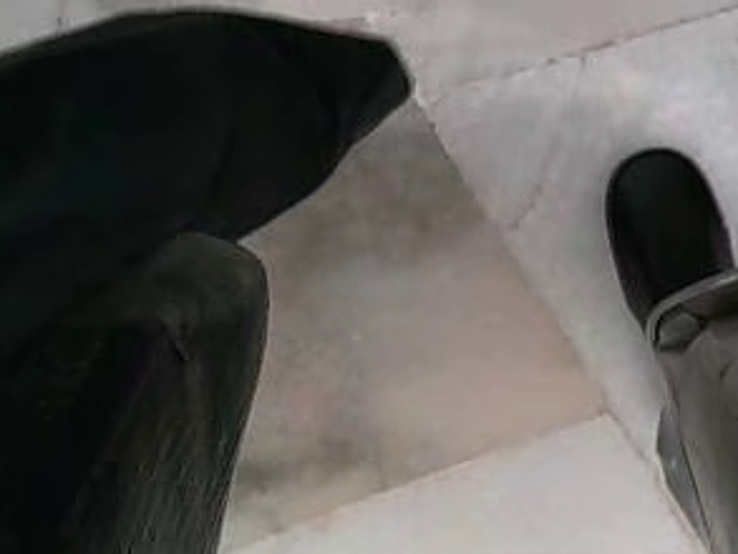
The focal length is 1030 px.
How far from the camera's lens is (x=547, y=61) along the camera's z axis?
2.015 feet

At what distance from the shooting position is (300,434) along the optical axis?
2.244 ft

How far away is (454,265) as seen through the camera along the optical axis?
0.644m

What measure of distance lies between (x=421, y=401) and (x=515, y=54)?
227 mm

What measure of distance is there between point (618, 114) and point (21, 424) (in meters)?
0.579

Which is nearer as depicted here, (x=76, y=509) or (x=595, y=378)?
(x=76, y=509)

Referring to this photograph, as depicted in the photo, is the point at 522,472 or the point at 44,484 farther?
the point at 522,472

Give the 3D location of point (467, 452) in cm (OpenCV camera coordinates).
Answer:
(6.4, 11.1, 65.9)

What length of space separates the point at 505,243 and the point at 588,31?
140 mm

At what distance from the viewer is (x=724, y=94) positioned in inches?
23.42

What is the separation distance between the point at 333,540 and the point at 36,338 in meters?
0.633

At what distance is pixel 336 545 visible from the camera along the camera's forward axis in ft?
2.263

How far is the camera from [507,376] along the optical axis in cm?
64.7

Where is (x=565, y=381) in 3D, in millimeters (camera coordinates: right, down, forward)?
(124, 66, 639)

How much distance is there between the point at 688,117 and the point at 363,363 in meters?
0.256

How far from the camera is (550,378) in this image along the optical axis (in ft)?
2.102

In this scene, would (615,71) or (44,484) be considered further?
(615,71)

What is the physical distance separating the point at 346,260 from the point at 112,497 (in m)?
0.592

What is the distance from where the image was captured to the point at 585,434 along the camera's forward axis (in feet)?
2.101

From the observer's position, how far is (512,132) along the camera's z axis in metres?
0.625

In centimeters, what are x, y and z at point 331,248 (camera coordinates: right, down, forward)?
(-2.2, -1.8, 66.0)
